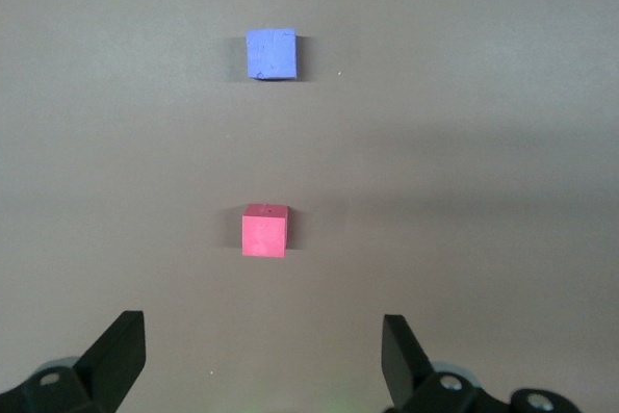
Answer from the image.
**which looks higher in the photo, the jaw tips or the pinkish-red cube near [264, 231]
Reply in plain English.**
In the photo, the pinkish-red cube near [264, 231] appears higher than the jaw tips.

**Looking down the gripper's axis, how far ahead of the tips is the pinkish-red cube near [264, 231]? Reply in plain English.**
39.7 centimeters from the fingertips.

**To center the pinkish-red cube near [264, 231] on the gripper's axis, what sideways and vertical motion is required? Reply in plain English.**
The in-plane displacement from the gripper axis to the pinkish-red cube near [264, 231] amounts to 2.5 centimeters to the left and 3.7 centimeters down.

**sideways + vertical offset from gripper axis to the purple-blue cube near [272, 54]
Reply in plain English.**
You'd move 1.2 centimeters to the left and 19.5 centimeters up.

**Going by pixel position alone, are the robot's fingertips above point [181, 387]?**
Yes.

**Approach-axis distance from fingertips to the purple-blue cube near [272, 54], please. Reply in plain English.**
About 35.8 centimeters.

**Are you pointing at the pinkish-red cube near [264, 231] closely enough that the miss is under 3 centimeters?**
no

